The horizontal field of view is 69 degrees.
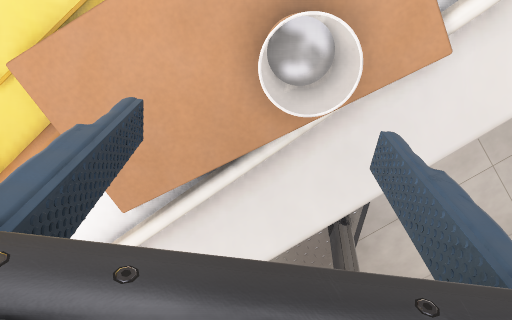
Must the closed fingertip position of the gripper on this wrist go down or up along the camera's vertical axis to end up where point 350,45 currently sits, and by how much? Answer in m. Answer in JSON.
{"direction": "up", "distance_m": 0.069}

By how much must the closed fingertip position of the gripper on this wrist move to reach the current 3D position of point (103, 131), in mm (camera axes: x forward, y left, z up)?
(-53, 66, -2)

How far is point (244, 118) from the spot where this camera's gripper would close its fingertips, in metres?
0.151

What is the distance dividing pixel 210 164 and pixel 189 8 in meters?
0.146

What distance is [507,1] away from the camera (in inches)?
13.81

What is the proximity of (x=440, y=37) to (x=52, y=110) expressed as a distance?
1.176 feet

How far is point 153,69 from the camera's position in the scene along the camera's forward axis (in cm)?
33.8

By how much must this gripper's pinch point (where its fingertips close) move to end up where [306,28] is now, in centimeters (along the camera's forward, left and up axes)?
(10.5, -3.9, 9.6)

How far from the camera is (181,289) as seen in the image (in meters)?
0.069

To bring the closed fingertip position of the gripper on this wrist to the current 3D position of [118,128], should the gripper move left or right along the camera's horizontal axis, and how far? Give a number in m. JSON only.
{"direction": "left", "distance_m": 0.063}

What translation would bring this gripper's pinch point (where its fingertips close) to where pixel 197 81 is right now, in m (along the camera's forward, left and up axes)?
(0.134, 0.056, 0.058)

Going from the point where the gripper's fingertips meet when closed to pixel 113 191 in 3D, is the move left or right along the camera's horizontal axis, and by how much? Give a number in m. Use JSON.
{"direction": "left", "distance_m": 0.151}

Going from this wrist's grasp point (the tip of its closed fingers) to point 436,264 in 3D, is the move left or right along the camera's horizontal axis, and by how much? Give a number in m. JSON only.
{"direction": "right", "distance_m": 0.062}

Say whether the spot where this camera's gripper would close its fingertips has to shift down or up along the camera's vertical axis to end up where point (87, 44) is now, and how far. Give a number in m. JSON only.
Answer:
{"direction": "up", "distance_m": 0.088}

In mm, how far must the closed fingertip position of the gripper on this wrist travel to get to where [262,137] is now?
156

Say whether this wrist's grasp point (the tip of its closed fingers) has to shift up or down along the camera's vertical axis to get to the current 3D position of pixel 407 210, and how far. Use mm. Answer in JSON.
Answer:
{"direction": "down", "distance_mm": 36}

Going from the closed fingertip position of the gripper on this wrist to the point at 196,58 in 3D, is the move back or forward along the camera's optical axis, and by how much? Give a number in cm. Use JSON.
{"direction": "forward", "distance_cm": 12.5}

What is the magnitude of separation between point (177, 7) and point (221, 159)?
0.473 feet

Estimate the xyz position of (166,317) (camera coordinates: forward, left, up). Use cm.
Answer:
(6.3, 1.5, -2.7)

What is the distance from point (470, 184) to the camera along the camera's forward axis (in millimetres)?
1256
